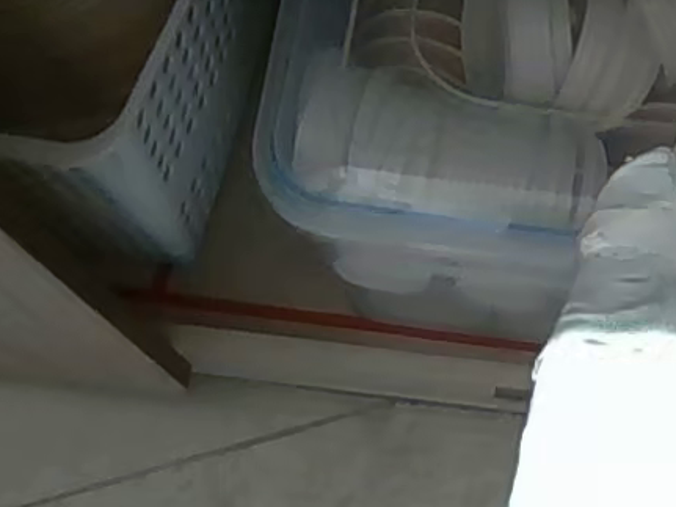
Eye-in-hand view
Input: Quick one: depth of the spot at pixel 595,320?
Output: Roughly 9.8 centimeters from the viewpoint.
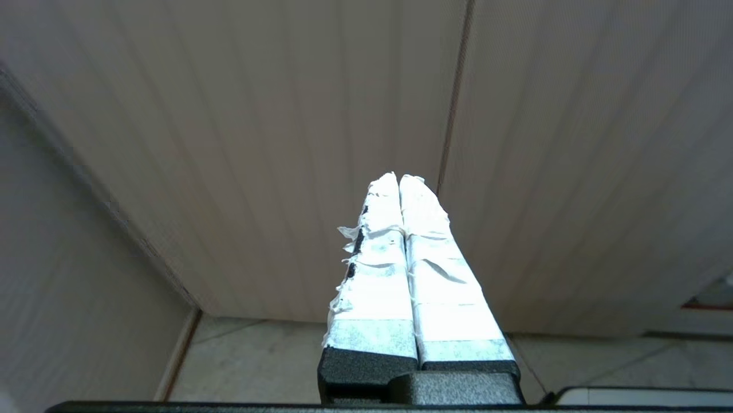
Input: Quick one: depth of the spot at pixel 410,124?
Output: Roughly 36.6 centimeters from the viewpoint.
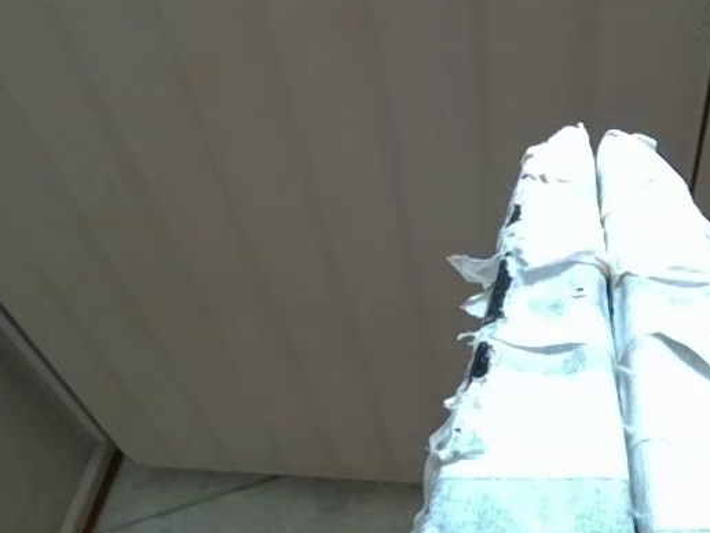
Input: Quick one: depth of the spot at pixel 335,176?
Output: Roughly 46.5 centimeters from the viewpoint.
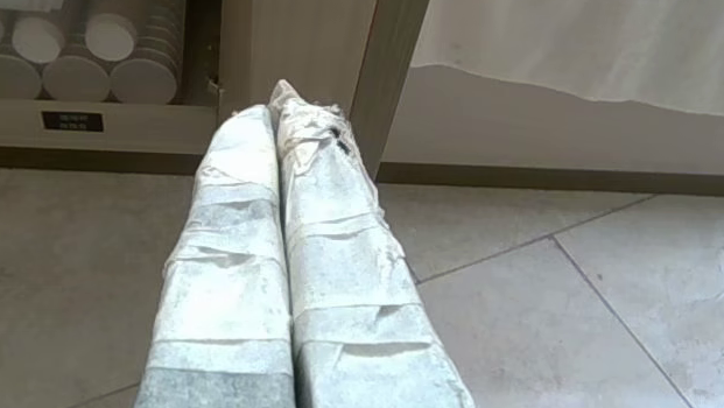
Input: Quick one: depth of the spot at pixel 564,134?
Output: Roughly 93.1 centimeters from the viewpoint.
